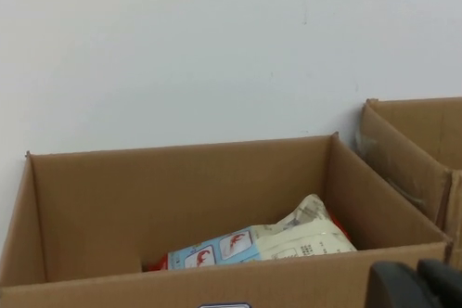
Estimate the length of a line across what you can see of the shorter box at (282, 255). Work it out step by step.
Actual size: about 30.1 cm
Opposite edges: (3, 255), (443, 255)
Size in the image = 443 - 3 = 440 px
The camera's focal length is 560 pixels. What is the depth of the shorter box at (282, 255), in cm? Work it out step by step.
Depth = focal length * actual size / size in the image = 560 * 30.1 / 440 = 38.3 cm
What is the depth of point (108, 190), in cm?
54.8
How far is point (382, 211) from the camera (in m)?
0.47
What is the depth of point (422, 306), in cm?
9.0
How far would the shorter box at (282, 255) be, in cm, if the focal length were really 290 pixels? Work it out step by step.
Depth = focal length * actual size / size in the image = 290 * 30.1 / 440 = 19.8 cm
